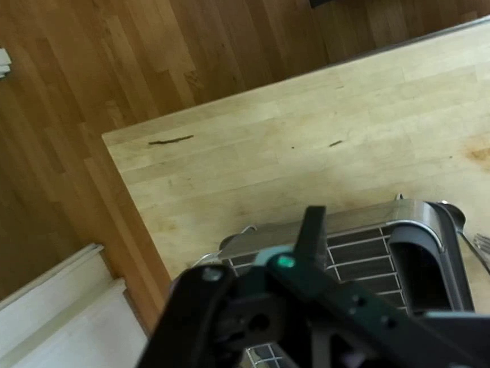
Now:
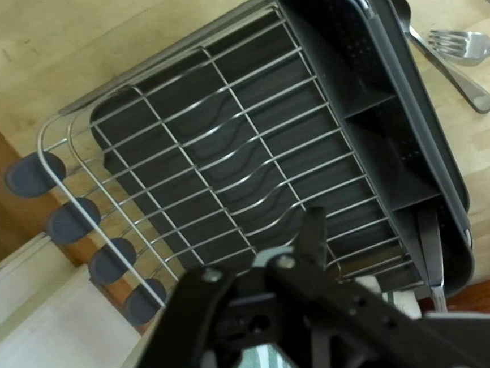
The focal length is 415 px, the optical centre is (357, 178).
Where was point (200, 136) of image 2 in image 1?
hidden
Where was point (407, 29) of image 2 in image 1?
[460, 230]
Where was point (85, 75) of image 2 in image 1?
[222, 207]
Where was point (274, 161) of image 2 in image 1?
hidden
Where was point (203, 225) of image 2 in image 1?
hidden
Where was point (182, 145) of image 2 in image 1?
hidden
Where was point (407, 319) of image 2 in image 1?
on the gripper
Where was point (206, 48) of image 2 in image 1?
hidden
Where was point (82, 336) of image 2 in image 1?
[106, 345]
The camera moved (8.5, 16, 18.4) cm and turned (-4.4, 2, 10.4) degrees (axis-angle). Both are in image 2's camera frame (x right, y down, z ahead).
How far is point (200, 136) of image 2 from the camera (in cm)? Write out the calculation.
Match in image 1: hidden, so can't triangulate
Estimated depth ≈ 45.9 cm
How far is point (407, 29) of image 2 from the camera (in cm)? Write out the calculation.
Match in image 1: (460, 230)
Lens distortion: small
With the camera's turn undone = (460, 230) rotated by (4.4, -2, -10.4) degrees = (449, 180)
Shift in y = 180 - 29 = 151 px
Pixels from centre = 180 - 178 = 2 px
Depth = (focal length * move down - pixels from centre * move ahead) / shift = (415 * 16 - 2 * 18.4) / 151 = (6640 - 36.8) / 151 = 6603.2 / 151 = 43.7 cm
